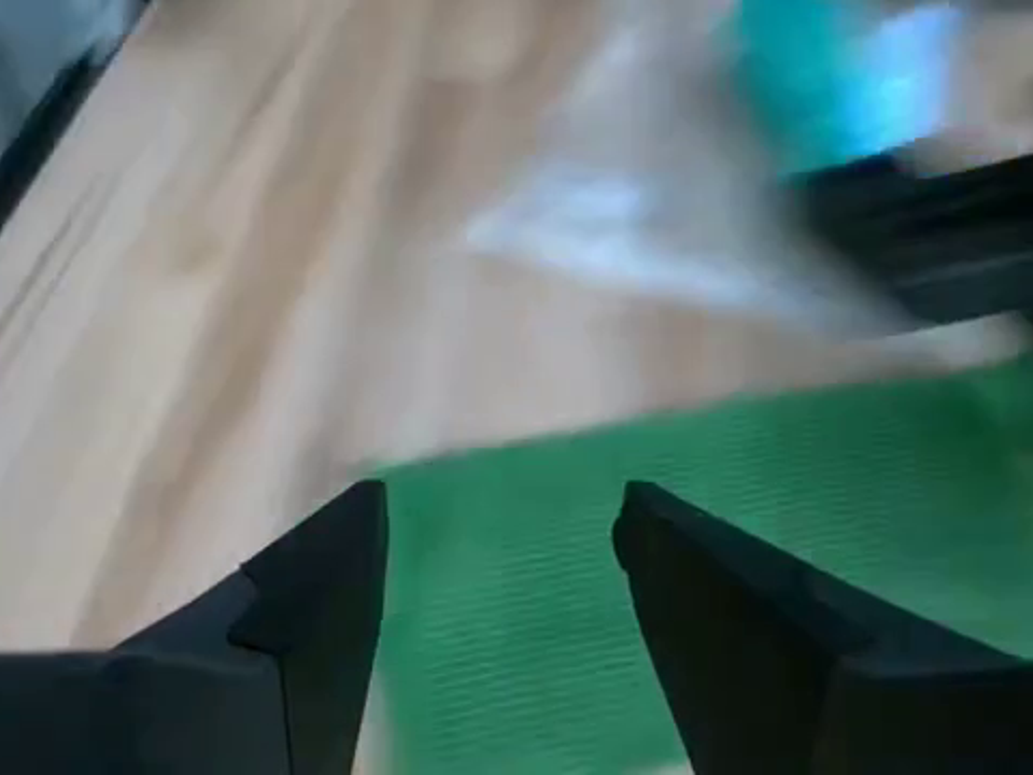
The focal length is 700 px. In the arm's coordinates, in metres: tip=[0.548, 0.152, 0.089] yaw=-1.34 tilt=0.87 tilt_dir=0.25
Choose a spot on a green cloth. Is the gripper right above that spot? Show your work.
Green cloth: pixel (922, 483)
Spot straight below the gripper: (491, 630)
Gap right in the picture ≈ 0.134 m
Gap up in the picture ≈ 0.042 m
Picture right, in the arm's axes = (cos(yaw), sin(yaw)) = (cos(-1.34), sin(-1.34)) = (0.229, -0.973)
Picture up, in the arm's axes = (-sin(yaw), cos(yaw)) = (0.973, 0.229)
Move = gap right · picture right + gap up · picture up = 0.134 · (0.229, -0.973) + 0.042 · (0.973, 0.229) = (0.072, -0.121) m
Goal = tip + move = (0.548, 0.152) + (0.072, -0.121) = (0.620, 0.031) m
Length of the move = √(0.072² + (-0.121)²) = 0.141 m
Lined up (within 0.02 m)? 0.141 ≥ 0.02, so no
